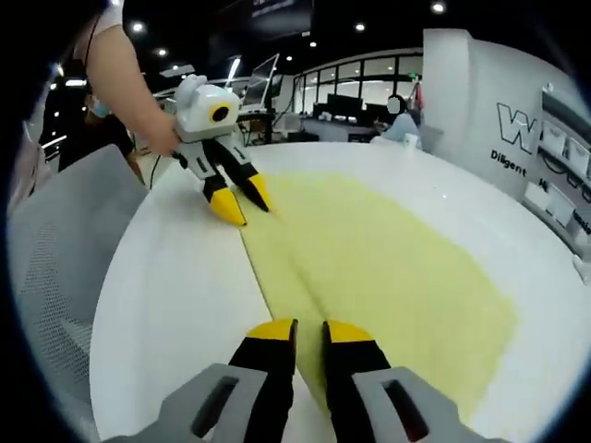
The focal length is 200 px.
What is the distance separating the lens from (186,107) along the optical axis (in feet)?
0.549

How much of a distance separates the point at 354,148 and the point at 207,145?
0.549m

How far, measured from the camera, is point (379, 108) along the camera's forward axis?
2811 millimetres

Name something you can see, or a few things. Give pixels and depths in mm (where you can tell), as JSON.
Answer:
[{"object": "garment", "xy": [388, 268], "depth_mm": 164}, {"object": "grey mesh chair", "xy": [55, 249]}]

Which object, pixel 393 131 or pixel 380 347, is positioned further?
pixel 393 131

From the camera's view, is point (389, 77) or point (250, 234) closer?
point (250, 234)

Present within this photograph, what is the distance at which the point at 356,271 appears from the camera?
161mm

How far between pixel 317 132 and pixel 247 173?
2.587 meters

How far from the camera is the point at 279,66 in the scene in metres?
4.699

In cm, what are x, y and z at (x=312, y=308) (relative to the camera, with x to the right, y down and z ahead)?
(0.5, 5.5, 13.1)

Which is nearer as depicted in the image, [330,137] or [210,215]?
[210,215]

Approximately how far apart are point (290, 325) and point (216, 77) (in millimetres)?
7410

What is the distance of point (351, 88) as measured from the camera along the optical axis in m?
3.790

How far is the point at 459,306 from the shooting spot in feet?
0.395

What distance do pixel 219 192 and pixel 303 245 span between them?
0.366ft

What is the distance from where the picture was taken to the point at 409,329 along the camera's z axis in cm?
11.3

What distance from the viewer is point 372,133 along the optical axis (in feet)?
6.776

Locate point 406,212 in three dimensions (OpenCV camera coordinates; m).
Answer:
(0.144, -0.026, 0.253)
